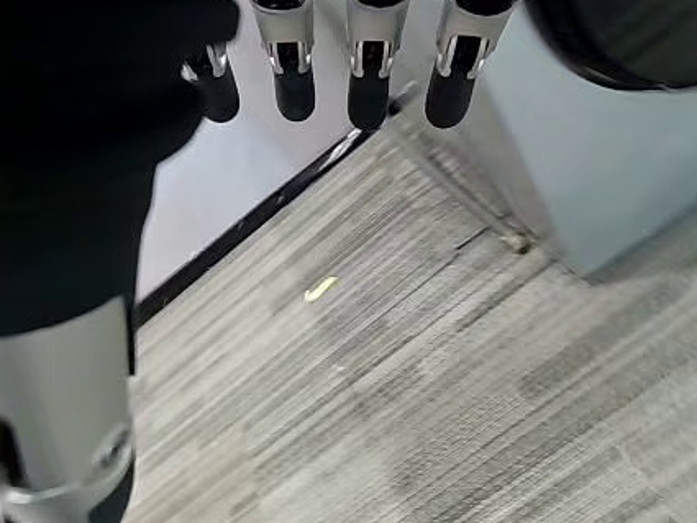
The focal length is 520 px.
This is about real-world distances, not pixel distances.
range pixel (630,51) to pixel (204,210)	84.7 cm
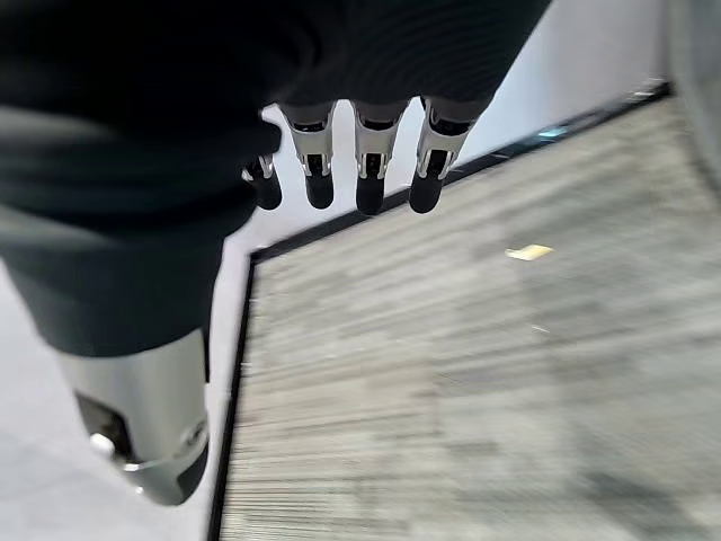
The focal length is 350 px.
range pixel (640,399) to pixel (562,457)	13.4 cm
